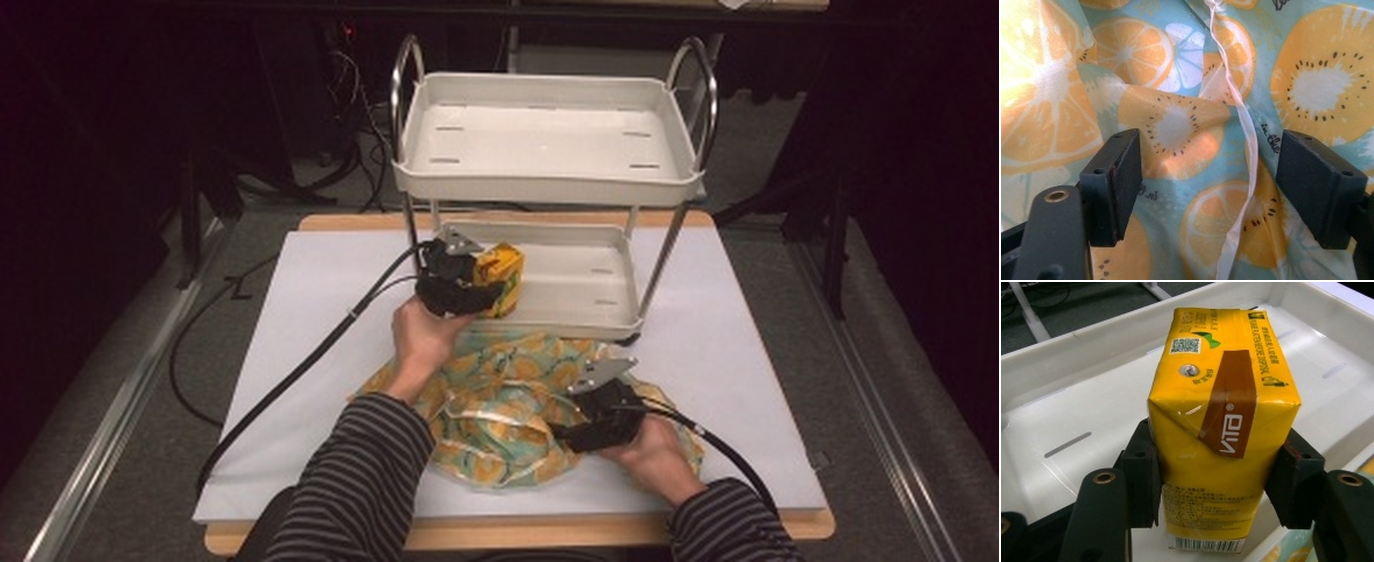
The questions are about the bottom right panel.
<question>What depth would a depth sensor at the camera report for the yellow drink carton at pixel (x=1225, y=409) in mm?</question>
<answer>69</answer>
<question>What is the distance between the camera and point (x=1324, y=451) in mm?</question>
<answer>187</answer>
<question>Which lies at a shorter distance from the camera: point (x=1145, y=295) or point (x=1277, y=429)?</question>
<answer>point (x=1277, y=429)</answer>
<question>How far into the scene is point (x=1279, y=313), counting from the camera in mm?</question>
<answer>287</answer>
